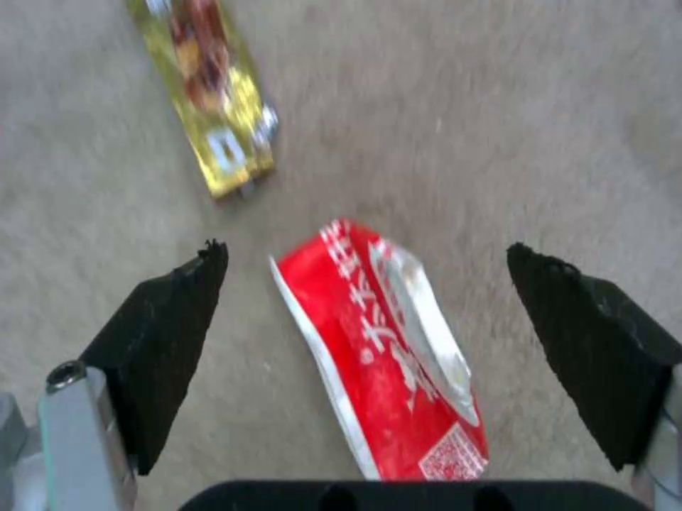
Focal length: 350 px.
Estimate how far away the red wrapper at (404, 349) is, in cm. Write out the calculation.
Physical size ~ 8.4 cm
Opposite edges: (325, 385), (449, 329)
Apparent size = sqrt((449 - 325)**2 + (385 - 329)**2) = 136 px
Distance from the camera = focal length * physical size / apparent size = 350 * 8.4 / 136 = 21.6 cm
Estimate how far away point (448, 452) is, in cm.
21.8
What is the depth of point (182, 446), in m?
0.231
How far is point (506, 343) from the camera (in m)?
0.258
